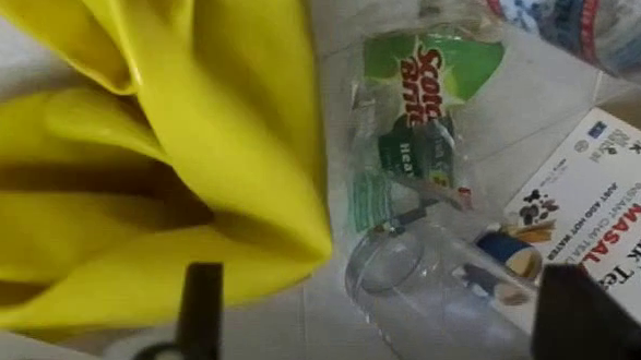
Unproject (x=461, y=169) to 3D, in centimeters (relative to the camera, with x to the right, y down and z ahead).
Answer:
(7.4, -0.5, 44.2)

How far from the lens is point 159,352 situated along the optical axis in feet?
0.390

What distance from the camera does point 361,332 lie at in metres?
0.503

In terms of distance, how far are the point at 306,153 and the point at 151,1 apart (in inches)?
2.73

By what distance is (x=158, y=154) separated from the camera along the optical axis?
10.08 inches

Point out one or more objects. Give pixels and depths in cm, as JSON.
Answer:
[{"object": "gloves", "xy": [214, 108], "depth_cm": 23.8}]

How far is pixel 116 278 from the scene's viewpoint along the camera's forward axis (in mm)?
248

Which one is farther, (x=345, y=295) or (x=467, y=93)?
(x=345, y=295)

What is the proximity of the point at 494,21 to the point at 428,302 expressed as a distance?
0.158 m

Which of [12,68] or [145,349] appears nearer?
[145,349]

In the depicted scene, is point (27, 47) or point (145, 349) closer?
point (145, 349)

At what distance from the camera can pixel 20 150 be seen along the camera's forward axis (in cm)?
27.3

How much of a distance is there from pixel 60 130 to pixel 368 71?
0.516 ft

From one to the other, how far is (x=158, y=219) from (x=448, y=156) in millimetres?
182

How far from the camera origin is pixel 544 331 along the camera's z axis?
0.166m

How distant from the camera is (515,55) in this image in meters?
0.447

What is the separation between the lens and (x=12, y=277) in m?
0.261

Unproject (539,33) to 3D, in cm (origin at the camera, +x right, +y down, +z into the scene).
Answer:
(6.4, -4.3, 24.7)
